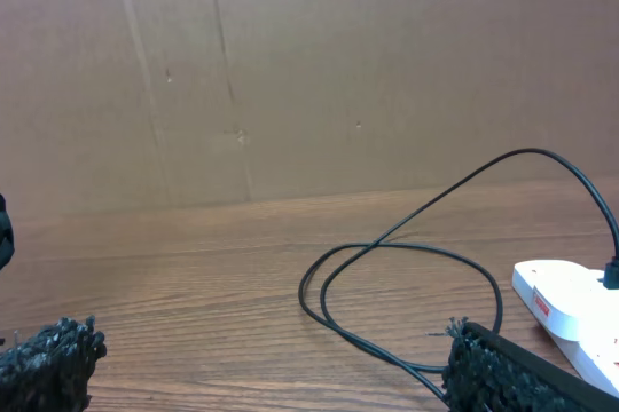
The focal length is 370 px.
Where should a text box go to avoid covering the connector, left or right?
left
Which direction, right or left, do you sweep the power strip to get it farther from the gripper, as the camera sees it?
right
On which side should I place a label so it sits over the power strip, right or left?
right
